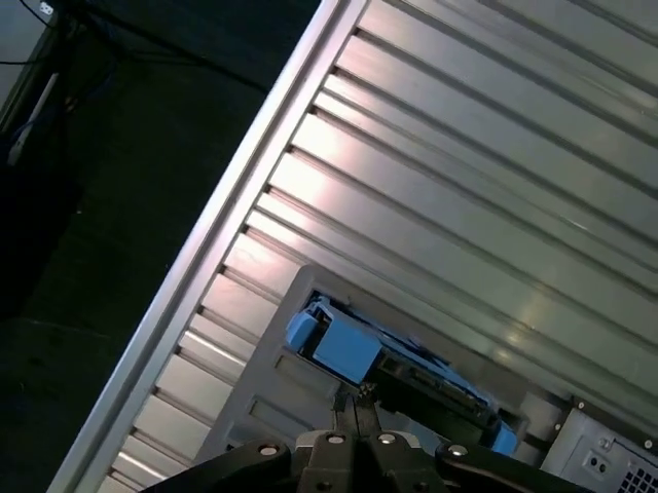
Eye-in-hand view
What's the distance from my viewpoint to the point at <560, 176>?
About 13.7in.

What's the distance from my viewpoint to the point at <366, 438>?
About 4.8in.

What's the distance from my viewpoint to the point at <276, 311>?
About 13.5in.

What's the distance from my viewpoint to the point at <297, 52>?
About 13.9in.

What's the distance from my viewpoint to the point at <138, 289>?
About 45.0in.

What's the distance from my viewpoint to the point at <148, 109>?
About 45.8in.

Can you tell how far the point at <150, 287> is from the camera?
About 44.9in.

